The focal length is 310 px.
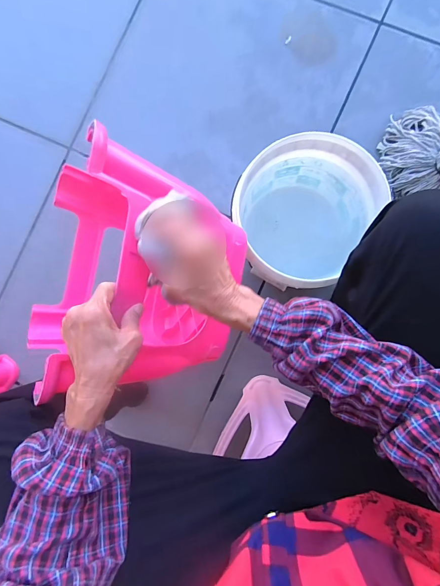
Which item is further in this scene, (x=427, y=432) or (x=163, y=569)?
(x=163, y=569)

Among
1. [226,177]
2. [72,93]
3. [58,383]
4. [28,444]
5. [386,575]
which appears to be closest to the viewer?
[386,575]

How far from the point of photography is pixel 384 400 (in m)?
0.27

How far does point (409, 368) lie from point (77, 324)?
327mm

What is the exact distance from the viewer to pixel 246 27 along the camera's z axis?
0.73 meters

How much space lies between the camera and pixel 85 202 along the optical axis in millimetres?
566

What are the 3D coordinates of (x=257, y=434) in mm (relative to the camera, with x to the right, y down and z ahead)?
(66, 248, 537)

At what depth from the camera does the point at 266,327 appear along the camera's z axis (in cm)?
31.0

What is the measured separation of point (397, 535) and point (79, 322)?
0.38m

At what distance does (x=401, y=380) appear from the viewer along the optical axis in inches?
11.04

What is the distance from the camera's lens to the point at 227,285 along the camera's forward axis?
326mm

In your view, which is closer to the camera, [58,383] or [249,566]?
[249,566]

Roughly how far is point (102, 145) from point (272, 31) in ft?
2.21

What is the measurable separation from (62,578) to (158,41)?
976 millimetres

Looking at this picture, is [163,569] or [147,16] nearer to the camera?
[163,569]

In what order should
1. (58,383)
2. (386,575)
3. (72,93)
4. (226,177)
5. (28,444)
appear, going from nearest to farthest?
1. (386,575)
2. (28,444)
3. (58,383)
4. (226,177)
5. (72,93)

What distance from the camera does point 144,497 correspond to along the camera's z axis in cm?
37.5

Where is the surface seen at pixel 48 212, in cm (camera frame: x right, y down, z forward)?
(-43.2, -20.3, 77.1)

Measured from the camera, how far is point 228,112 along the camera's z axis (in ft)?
2.44

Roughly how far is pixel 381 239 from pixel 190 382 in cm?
56.7

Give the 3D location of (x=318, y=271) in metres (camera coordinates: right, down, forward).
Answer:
(0.241, -0.053, 0.748)

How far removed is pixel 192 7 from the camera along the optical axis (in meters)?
0.74
